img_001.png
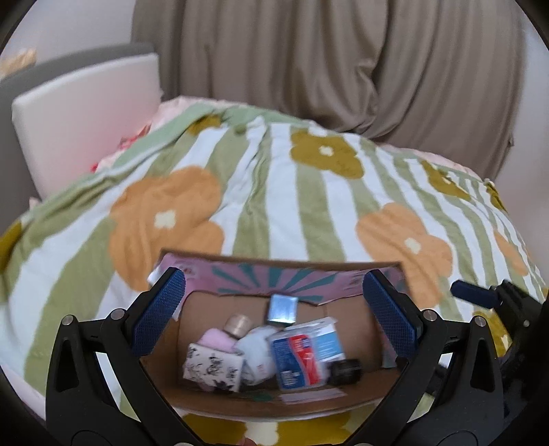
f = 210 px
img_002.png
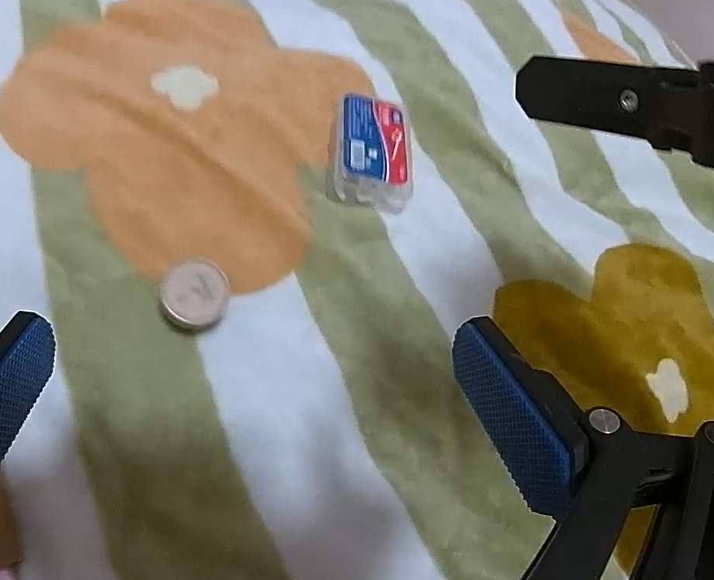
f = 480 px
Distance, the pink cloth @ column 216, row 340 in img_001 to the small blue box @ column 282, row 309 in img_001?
4 inches.
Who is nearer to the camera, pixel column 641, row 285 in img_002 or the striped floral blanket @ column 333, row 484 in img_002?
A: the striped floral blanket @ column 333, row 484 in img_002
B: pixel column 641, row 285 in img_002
A
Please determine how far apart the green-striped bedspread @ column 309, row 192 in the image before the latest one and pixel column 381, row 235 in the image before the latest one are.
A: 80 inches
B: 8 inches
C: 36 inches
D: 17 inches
B
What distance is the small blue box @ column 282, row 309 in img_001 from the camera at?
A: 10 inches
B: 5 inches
A
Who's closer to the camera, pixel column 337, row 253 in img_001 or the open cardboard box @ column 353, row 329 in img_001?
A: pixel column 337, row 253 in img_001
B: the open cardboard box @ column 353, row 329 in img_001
B
